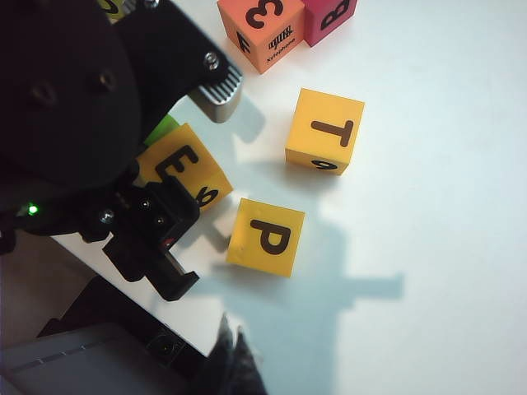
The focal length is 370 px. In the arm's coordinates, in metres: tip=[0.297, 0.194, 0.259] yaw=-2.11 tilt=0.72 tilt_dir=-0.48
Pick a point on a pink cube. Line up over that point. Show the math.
Pink cube: pixel (330, 18)
Spot straight below the gripper: (273, 284)
Offset right in the image ≈ 0.047 m
Offset up in the image ≈ 0.227 m
Image right, in the arm's axes = (cos(yaw), sin(yaw)) = (cos(-2.11), sin(-2.11)) = (-0.513, -0.858)
Image up, in the arm's axes = (-sin(yaw), cos(yaw)) = (0.858, -0.513)
Move = offset right × image right + offset up × image up = 0.047 × (-0.513, -0.858) + 0.227 × (0.858, -0.513) = (0.171, -0.157) m
New position = tip + move = (0.297, 0.194) + (0.171, -0.157) = (0.468, 0.037) m
Length of the move = √(0.171² + (-0.157)²) = 0.232 m
Lined up to begin with (within 0.02 m)? 0.232 ≥ 0.02, so no
